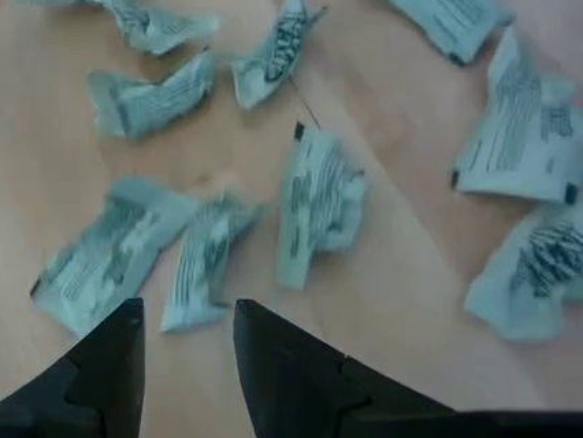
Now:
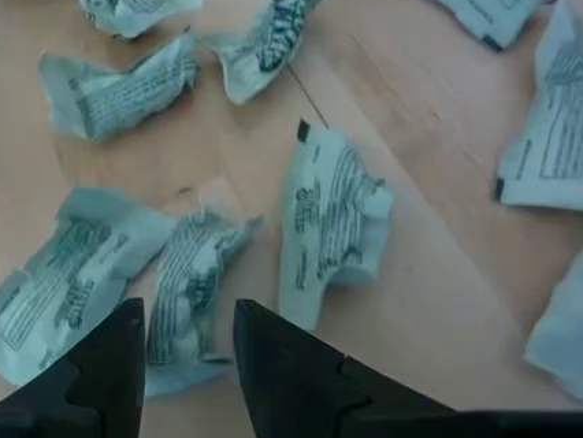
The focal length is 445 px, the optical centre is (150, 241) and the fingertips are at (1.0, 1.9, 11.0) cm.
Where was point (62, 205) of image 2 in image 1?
[106, 191]
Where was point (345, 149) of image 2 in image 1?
[331, 147]
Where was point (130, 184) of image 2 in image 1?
[160, 173]
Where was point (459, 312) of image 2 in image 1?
[416, 273]
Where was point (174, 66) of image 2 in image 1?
[195, 78]
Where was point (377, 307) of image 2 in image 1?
[352, 268]
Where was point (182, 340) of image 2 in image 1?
[201, 291]
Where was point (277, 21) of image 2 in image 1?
[279, 40]
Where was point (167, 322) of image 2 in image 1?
[190, 278]
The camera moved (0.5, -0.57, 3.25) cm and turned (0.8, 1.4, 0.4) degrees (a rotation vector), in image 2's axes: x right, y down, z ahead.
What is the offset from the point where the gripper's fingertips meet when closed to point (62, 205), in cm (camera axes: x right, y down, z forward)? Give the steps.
In image 1: (106, 191)
Lens distortion: small
With the camera's turn undone = (106, 191) rotated by (-0.8, -1.4, -0.4) degrees = (95, 198)
Disparity in x = 95 - 62 = 33 px
Pixels from centre = 95 - 150 = -55 px
Depth = (focal length * move right - pixels from centre * move ahead) / disparity = (445 * 0.5 - (-55) * 3.25) / 33 = (222.5 - (-178.75)) / 33 = 401.25 / 33 = 12.2 cm
Right of the camera = (x - centre x) * depth / focal length = (62 - 150) * 12.2 / 445 = -2.4 cm
Down from the camera = (y - centre y) * depth / focal length = (205 - 241) * 12.2 / 445 = -1.0 cm
Offset = (right, down, depth) - fingertips = (-2.4, -1.0, 12.2) - (1.0, 1.9, 11.0) = (-3.4, -2.9, 1.2) cm
If I closed now, would that point be between the fingertips? no
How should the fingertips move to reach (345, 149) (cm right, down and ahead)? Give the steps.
In image 1: (331, 147)
Lens distortion: small
With the camera's turn undone = (331, 147) rotated by (-0.8, -1.4, -0.4) degrees = (317, 153)
Disparity in x = 317 - 345 = -28 px
Pixels from centre = 317 - 150 = 167 px
Depth = (focal length * move right - pixels from centre * move ahead) / disparity = (445 * 0.5 - 167 * 3.25) / (-28) = (222.5 - 542.75) / (-28) = -320.25 / (-28) = 11.4 cm
Right of the camera = (x - centre x) * depth / focal length = (345 - 150) * 11.4 / 445 = 5.0 cm
Down from the camera = (y - centre y) * depth / focal length = (149 - 241) * 11.4 / 445 = -2.4 cm
Offset = (right, down, depth) - fingertips = (5.0, -2.4, 11.4) - (1.0, 1.9, 11.0) = (4.0, -4.3, 0.4) cm
If I closed now, would that point be between the fingertips? no
